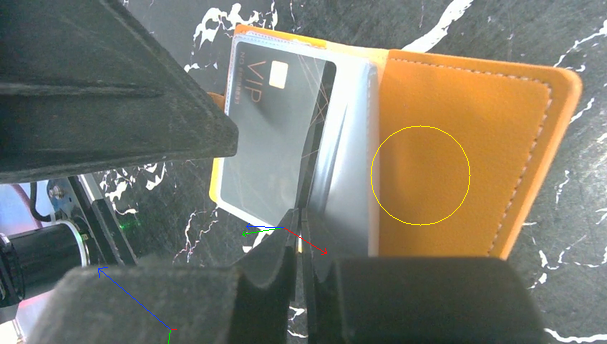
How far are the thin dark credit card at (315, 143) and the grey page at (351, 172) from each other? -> 2.3 cm
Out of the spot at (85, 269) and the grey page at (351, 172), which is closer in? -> The spot at (85, 269)
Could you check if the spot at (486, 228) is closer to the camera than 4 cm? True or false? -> False
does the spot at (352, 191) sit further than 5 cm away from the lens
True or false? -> True
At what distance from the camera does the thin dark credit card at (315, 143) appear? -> 13.6 cm
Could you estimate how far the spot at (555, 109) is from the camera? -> 6.9 cm
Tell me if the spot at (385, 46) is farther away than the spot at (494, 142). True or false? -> True
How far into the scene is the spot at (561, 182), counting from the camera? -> 10.0 cm
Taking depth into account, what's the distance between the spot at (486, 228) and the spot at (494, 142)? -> 2.4 cm
